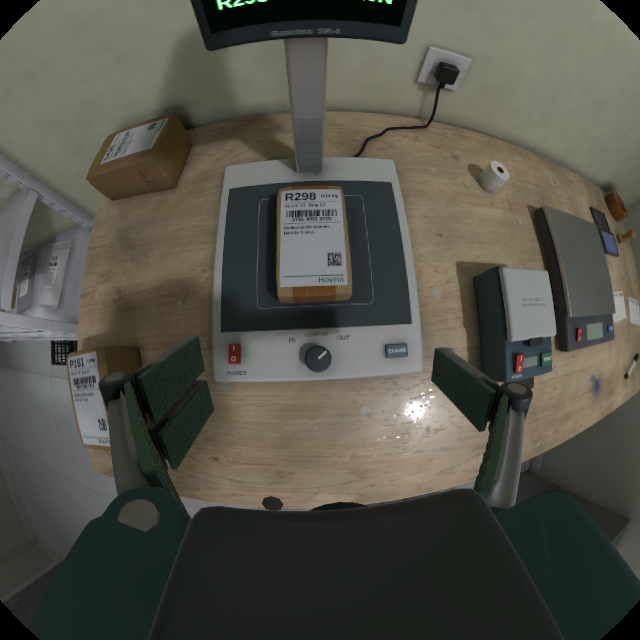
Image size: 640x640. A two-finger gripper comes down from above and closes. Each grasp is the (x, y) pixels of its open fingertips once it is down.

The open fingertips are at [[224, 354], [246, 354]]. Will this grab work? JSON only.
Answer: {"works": true}

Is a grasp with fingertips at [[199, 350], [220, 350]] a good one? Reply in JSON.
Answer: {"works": false, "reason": "misses"}

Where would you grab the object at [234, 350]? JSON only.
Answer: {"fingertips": [[221, 353], [250, 353]]}

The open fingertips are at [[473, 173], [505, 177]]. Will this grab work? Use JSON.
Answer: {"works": true}

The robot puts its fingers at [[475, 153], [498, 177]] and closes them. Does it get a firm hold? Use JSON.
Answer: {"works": false, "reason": "finger_hits_object"}

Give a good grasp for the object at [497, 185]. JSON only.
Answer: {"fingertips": [[479, 166], [503, 191]]}

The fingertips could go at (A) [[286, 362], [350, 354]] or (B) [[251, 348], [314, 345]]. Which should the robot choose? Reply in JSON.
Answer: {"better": "A", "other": "finger_hits_object"}

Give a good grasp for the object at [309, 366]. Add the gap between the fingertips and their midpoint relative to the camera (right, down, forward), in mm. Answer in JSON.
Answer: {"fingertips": [[297, 362], [339, 355]], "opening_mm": 53, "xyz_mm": [-2, 47, 310]}

